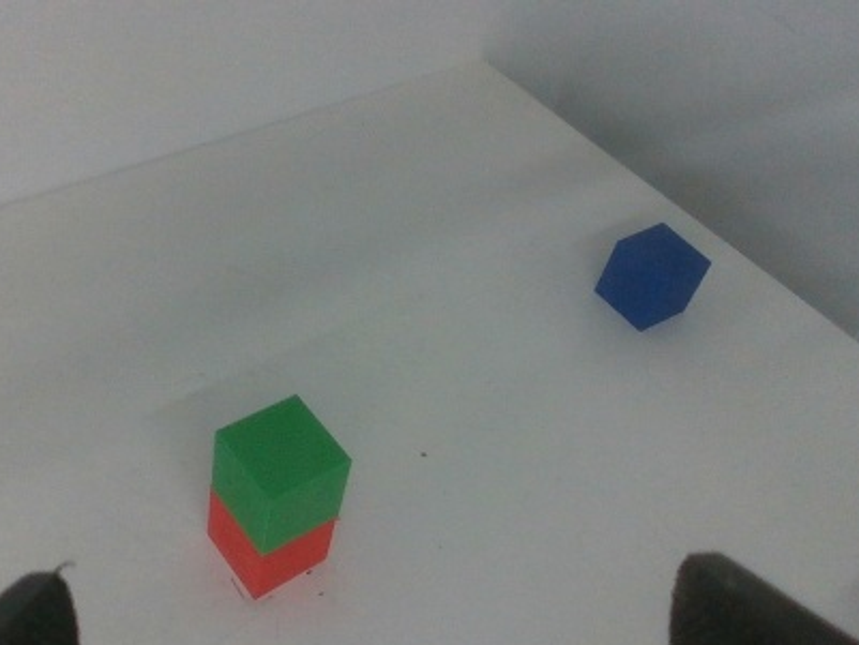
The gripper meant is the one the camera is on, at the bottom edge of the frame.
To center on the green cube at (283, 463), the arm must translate left.
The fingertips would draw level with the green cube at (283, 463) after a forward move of 0.33 meters.
